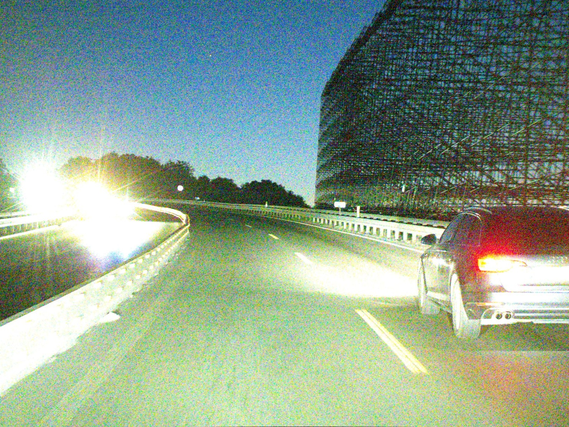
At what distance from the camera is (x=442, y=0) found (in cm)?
6587

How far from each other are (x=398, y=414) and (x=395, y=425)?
45cm

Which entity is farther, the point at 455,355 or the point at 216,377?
the point at 455,355

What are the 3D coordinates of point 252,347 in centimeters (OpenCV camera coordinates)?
(-33, 135, 1244)

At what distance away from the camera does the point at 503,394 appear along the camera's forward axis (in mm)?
9600

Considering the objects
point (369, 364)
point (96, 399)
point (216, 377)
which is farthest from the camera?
point (369, 364)

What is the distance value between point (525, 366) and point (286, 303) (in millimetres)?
6819

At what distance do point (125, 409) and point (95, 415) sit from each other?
30 cm

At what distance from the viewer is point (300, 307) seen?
16924 mm

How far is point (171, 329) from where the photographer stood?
14159mm

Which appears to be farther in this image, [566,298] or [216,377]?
[566,298]

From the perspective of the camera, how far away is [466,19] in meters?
58.1

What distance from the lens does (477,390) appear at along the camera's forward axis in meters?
9.83

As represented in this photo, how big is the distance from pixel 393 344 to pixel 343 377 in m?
2.33

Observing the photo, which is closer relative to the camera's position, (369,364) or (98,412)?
(98,412)

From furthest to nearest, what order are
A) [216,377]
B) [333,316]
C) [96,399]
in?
[333,316] > [216,377] > [96,399]

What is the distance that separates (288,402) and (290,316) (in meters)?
6.50

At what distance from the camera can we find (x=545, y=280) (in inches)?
448

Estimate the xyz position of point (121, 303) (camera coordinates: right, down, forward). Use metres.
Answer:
(-2.16, 1.18, 16.18)

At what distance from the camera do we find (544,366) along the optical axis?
11.2 meters

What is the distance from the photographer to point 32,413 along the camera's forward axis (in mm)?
8730

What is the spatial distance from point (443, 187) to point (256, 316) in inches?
1897

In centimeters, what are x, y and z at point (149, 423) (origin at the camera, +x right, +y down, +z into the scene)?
(-92, 142, 830)
